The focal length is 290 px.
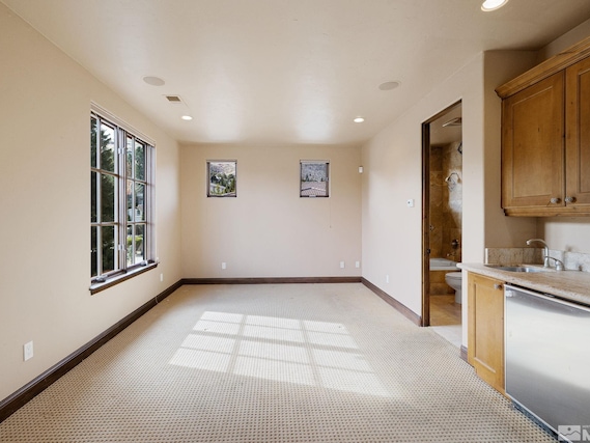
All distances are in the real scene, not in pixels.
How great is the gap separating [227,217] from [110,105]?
2.82 metres

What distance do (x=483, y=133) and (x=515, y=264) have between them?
1.11 meters

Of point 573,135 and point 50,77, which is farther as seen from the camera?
point 50,77

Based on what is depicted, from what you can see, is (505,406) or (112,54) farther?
(112,54)

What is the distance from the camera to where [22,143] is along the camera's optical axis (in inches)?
77.8

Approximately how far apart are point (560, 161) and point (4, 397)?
393 cm

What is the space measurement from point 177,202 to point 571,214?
17.0 feet

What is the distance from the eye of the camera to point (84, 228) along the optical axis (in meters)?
2.66

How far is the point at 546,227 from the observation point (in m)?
2.41

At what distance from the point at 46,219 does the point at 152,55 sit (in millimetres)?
1557

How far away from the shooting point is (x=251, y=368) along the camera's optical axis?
247 centimetres

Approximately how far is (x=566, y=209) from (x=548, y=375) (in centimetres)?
105

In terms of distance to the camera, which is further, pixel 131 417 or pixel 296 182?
pixel 296 182

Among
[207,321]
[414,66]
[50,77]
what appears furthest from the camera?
[207,321]

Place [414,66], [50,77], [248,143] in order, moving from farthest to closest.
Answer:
[248,143] > [414,66] > [50,77]

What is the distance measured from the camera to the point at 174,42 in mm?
2227

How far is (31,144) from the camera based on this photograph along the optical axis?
2056 mm

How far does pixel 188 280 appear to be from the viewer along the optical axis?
18.1ft

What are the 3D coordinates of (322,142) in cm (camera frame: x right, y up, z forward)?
(51, 145, 540)

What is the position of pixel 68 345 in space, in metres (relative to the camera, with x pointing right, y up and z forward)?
(-1.90, -1.05, 2.42)

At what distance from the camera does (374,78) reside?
2867mm

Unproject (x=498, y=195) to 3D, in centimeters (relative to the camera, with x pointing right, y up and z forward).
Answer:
(168, 21, 245)

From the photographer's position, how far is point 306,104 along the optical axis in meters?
3.52
